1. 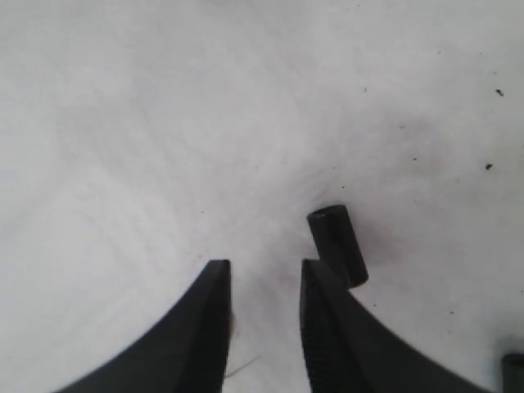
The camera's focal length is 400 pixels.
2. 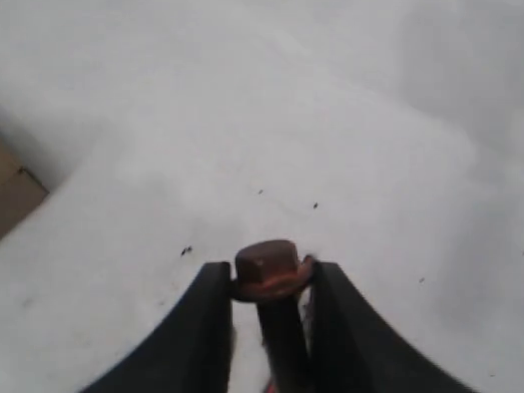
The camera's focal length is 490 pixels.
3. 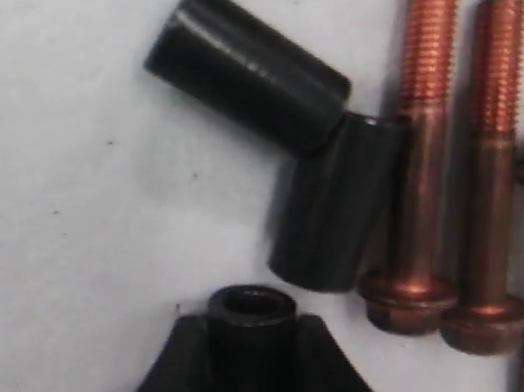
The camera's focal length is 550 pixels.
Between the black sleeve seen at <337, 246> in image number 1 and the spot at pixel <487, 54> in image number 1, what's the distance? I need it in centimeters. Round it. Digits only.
11
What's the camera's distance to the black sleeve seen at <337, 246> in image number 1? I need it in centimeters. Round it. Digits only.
17
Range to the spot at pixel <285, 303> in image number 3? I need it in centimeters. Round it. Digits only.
11
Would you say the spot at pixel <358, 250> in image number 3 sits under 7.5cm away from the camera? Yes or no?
No
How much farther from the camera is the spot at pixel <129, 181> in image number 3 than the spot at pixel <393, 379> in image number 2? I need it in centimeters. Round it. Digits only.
4
